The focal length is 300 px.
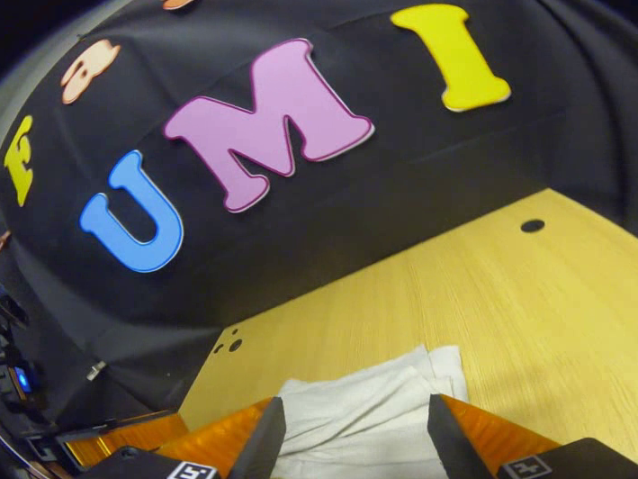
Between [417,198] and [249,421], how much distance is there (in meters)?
0.634

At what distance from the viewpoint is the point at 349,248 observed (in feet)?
2.358

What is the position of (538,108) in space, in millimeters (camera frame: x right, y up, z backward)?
(521, 407, -496)

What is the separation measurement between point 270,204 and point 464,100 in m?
0.519

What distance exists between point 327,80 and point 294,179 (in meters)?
0.258

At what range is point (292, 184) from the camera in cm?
63.1

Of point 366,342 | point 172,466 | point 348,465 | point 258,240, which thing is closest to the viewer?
point 172,466

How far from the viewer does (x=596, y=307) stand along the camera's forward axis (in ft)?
0.823

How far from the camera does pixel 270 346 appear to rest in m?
0.681

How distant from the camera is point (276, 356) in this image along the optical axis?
622mm

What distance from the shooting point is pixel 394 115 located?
0.548 meters

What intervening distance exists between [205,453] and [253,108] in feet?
2.036

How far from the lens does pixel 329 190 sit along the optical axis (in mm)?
639

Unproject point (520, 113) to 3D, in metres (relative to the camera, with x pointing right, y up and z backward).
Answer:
(0.465, 0.374, -0.513)

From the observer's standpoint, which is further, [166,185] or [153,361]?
[153,361]

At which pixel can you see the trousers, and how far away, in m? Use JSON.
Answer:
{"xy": [367, 426], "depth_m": 0.293}

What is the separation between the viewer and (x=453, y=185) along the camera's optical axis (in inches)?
24.55

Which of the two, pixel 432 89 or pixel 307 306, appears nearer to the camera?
pixel 432 89
